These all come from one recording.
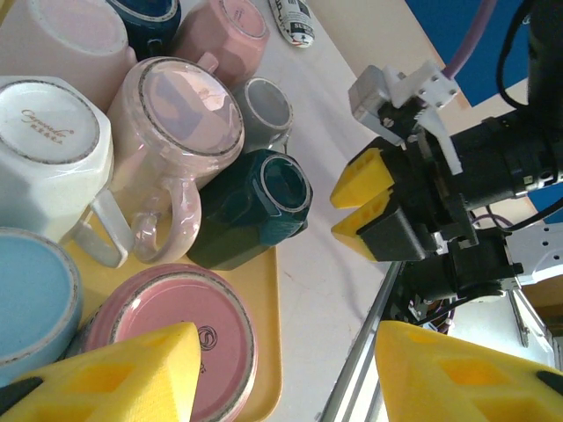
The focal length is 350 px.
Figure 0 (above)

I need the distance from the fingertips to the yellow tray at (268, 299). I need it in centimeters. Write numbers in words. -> Twenty-six centimetres.
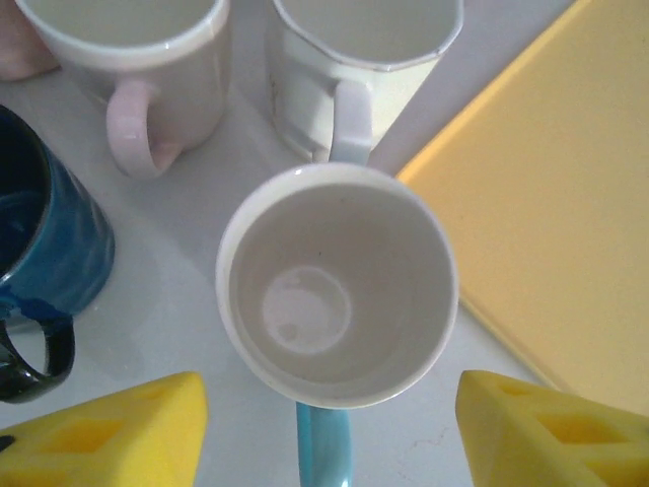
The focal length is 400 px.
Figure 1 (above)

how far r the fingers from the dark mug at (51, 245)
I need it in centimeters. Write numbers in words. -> Twelve centimetres.
